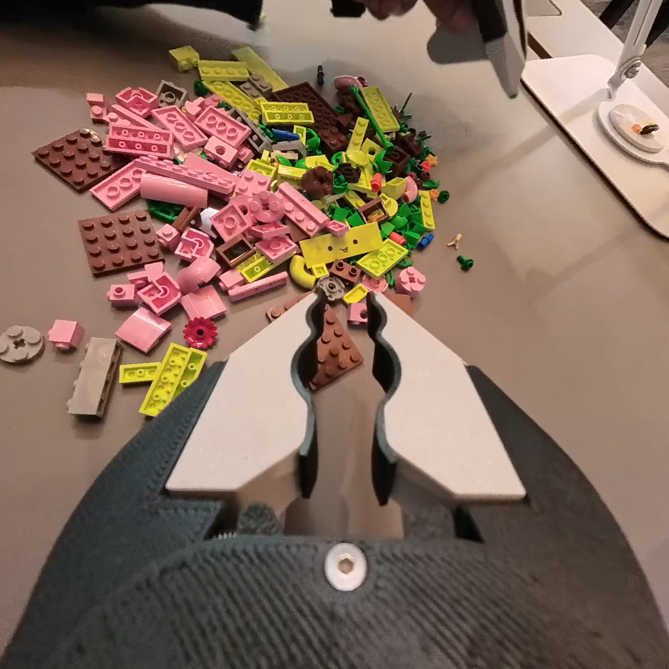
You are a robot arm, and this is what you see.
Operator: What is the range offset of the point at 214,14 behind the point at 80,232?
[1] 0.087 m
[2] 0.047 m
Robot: 1
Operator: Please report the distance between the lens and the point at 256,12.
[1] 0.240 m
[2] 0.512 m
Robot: 1
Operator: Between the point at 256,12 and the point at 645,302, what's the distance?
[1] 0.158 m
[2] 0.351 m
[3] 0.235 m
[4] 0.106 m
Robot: 2
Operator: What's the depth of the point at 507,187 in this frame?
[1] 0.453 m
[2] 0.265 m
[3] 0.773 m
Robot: 2
